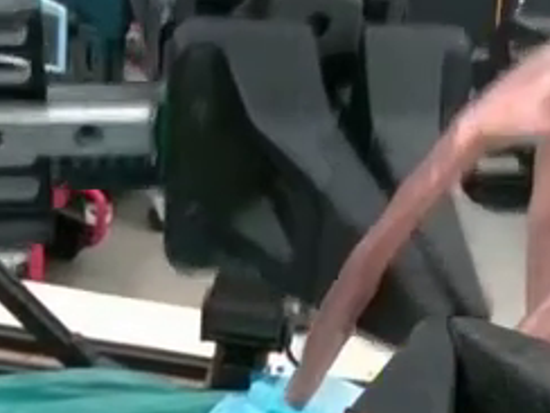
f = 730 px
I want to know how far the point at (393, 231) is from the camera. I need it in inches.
5.1 inches.
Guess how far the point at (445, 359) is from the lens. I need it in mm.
87 millimetres.
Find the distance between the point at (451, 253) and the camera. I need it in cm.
13.1 centimetres.
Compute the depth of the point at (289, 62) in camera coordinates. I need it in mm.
154 millimetres.
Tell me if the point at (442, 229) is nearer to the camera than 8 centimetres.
Nope.
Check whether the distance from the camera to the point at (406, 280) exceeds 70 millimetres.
Yep.
